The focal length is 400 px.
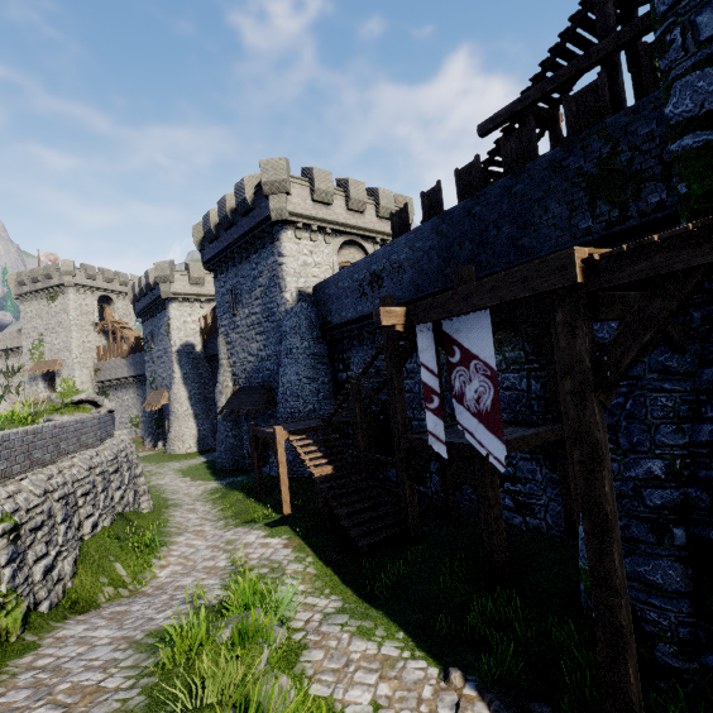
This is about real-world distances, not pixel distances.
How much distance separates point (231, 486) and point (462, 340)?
16.8m

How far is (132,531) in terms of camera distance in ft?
43.0

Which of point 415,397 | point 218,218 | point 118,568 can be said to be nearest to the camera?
point 118,568

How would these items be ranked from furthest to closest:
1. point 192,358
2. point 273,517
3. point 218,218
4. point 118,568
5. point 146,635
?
1. point 192,358
2. point 218,218
3. point 273,517
4. point 118,568
5. point 146,635

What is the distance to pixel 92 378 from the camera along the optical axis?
54302 mm

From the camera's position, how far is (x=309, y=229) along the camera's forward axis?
75.6 feet

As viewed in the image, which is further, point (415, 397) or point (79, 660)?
point (415, 397)

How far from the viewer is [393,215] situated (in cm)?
1756

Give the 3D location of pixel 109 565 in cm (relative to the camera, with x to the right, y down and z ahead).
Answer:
(-639, 539, 1058)

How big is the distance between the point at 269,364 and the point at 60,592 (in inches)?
612

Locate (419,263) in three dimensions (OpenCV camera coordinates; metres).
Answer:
(2.32, -3.46, 14.89)

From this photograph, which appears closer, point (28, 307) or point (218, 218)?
point (218, 218)

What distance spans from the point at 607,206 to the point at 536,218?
5.98 ft

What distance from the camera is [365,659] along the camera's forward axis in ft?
21.9

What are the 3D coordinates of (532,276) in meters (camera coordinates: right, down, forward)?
(2.33, -1.07, 5.30)

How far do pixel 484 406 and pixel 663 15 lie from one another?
6.84m

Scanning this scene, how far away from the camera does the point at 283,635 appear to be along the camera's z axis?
7.16 meters

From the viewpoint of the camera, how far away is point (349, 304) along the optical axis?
1937 cm

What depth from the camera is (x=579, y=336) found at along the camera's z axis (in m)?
4.94

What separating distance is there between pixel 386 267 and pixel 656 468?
12445mm

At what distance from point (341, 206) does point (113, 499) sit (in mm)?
18823

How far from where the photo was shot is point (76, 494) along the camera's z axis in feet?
35.2

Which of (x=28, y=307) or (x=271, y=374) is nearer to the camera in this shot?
(x=271, y=374)
